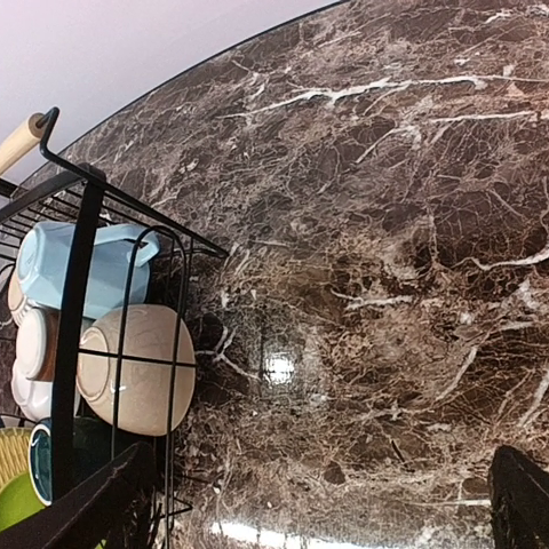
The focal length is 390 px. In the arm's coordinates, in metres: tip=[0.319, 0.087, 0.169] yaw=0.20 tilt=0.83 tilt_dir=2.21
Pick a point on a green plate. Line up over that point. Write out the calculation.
Green plate: at (16, 502)
Going straight down, the gripper lands at: (430, 420)
Gap right in the picture ≈ -0.340 m
Gap up in the picture ≈ -0.110 m
Picture right, in the arm's axes = (cos(yaw), sin(yaw)) = (cos(0.20), sin(0.20)) = (0.980, 0.199)
Picture up, in the arm's axes = (-sin(yaw), cos(yaw)) = (-0.199, 0.980)
Move = gap right × picture right + gap up × picture up = -0.340 × (0.980, 0.199) + (-0.110) × (-0.199, 0.980) = (-0.311, -0.175) m
New position = tip + move = (0.319, 0.087) + (-0.311, -0.175) = (0.008, -0.088) m
Length of the move = √((-0.311)² + (-0.175)²) = 0.357 m
Lined up already (within 0.02 m)? 0.357 ≥ 0.02, so no
